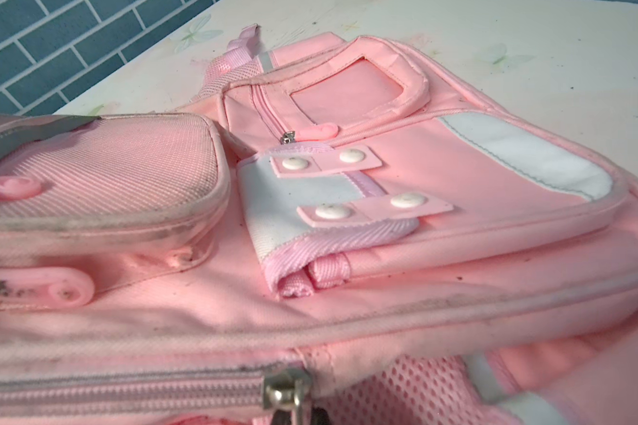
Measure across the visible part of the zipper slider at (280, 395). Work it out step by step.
Physical span ≈ 1.1 cm
Edges: (262, 392), (304, 400)
Span in the image = √((304 - 262)² + (400 - 392)²) = 43 px
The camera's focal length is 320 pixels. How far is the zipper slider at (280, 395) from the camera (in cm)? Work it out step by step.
Depth = focal length · physical span / span in the image = 320 · 1.1 / 43 = 8.2 cm
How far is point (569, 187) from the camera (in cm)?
14.4
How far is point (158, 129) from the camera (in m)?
0.194
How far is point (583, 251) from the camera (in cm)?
12.6
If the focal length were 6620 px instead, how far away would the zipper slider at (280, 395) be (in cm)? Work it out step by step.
Depth = focal length · physical span / span in the image = 6620 · 1.1 / 43 = 169.3 cm
